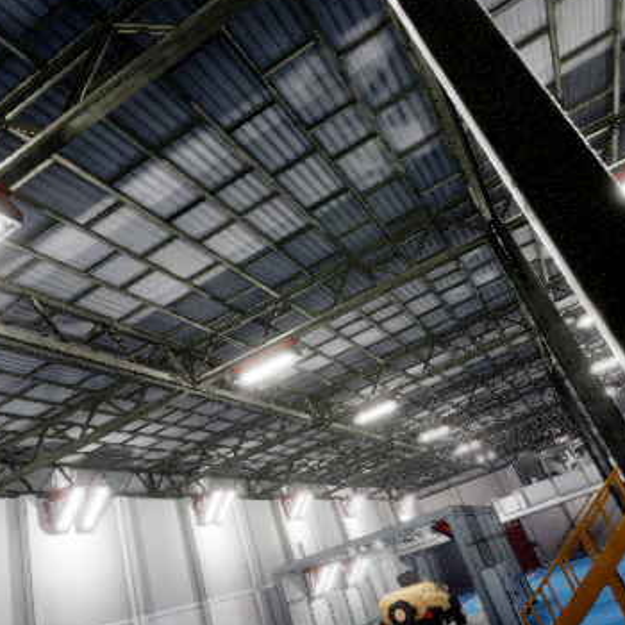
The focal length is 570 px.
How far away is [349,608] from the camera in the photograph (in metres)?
28.4

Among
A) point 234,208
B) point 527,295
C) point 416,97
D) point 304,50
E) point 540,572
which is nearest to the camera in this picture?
point 304,50

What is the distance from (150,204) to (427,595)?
21.9 metres

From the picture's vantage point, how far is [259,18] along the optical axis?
22.4ft

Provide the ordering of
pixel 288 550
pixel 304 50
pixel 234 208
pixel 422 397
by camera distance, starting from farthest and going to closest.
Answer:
pixel 288 550, pixel 422 397, pixel 234 208, pixel 304 50

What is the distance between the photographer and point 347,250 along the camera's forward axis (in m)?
12.5

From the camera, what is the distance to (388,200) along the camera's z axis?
11349 millimetres

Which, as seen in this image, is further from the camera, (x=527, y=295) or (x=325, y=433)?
(x=325, y=433)

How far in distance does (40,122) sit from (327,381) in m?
14.2

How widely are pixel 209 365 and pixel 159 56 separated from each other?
10273mm

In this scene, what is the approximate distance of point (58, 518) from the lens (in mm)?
17169

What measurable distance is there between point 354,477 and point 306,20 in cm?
3645

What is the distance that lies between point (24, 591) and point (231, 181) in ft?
44.4

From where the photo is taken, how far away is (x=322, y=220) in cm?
1118

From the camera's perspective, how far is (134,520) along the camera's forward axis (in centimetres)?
2068

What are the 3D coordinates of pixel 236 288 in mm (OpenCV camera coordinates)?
(-1717, -549, 12398)

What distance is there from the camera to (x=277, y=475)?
31693mm

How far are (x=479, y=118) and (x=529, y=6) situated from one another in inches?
227

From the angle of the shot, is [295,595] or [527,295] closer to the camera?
[527,295]

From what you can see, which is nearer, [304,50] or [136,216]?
[304,50]

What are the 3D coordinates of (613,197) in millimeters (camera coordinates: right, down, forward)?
(1615, -635, 3244)

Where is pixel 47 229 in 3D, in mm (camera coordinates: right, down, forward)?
(-4238, -1327, 8673)

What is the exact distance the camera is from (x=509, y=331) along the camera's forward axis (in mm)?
21523
